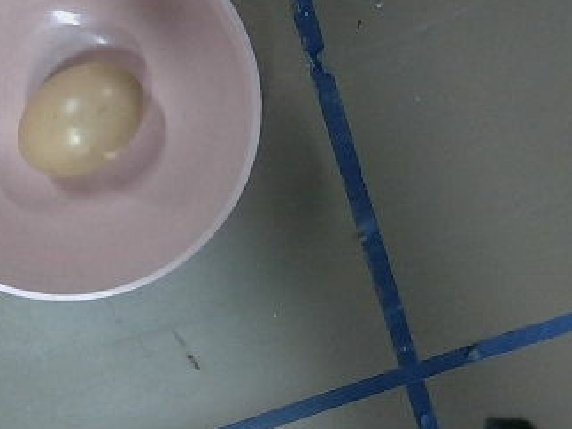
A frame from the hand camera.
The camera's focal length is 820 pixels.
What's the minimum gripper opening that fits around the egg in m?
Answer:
0.056
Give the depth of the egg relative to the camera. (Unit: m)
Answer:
0.329
